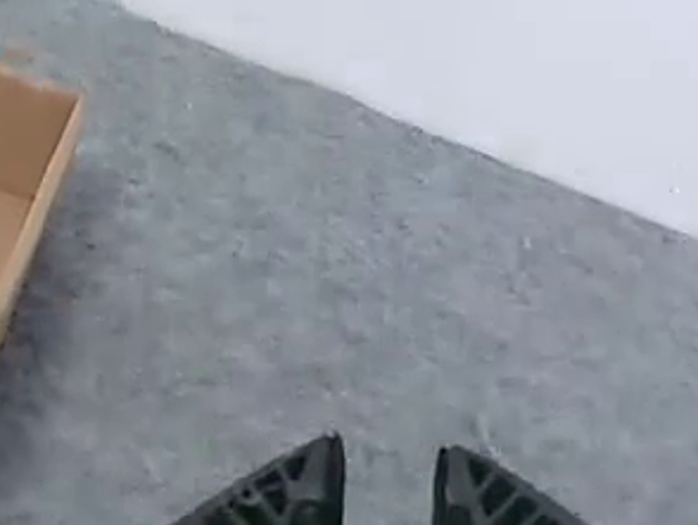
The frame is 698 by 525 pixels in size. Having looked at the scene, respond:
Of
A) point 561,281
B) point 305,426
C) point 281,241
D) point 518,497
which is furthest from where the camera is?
point 561,281

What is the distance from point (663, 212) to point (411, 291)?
0.23 m

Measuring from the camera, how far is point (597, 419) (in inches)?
19.80

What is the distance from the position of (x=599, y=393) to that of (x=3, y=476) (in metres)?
0.29

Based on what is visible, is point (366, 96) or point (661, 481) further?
point (366, 96)

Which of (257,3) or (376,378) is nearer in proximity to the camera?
(376,378)

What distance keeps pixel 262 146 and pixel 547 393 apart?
0.18 metres

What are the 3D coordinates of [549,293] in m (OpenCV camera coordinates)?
(0.106, 0.016, 0.561)

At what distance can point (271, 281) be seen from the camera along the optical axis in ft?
1.53

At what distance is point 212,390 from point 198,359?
0.58 inches

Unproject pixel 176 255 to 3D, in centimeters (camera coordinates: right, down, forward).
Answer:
(-7.0, -0.3, 44.9)

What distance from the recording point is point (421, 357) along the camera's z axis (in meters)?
0.48

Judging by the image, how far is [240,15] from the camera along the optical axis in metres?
0.57

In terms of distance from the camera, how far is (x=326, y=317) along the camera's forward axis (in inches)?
18.31

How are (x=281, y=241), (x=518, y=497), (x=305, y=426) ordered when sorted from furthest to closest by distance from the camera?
(x=281, y=241) > (x=305, y=426) > (x=518, y=497)

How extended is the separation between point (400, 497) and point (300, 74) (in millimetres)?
270

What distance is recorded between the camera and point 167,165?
49.0 centimetres

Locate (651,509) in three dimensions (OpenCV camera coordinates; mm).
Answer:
(137, 112, 476)

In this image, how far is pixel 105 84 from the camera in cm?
51.2

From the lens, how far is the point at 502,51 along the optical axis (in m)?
0.58

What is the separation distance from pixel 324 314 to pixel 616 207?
0.880 ft

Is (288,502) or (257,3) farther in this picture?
(257,3)

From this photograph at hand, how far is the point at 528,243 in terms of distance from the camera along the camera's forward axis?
1.921ft
